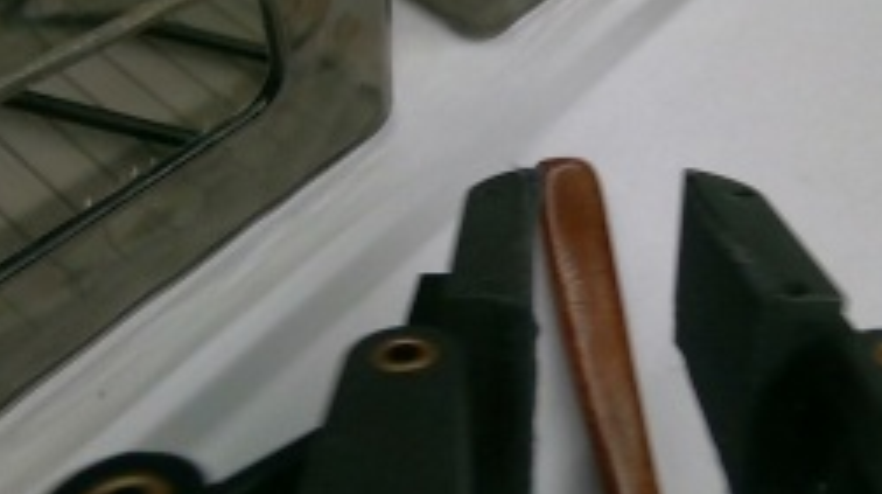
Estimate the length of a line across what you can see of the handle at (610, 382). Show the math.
Physical span ≈ 1.1 cm
Edge pixels: (579, 389), (634, 378)
Apparent span = sqrt((634 - 579)^2 + (389 - 378)^2) = 56 px
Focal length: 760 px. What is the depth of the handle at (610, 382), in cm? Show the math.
Distance from the camera = focal length * physical span / apparent span = 760 * 1.1 / 56 = 14.9 cm
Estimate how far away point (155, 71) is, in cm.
19.0
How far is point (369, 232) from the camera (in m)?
0.172
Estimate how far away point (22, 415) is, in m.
0.140
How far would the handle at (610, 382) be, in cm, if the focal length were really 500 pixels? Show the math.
Distance from the camera = focal length * physical span / apparent span = 500 * 1.1 / 56 = 9.8 cm
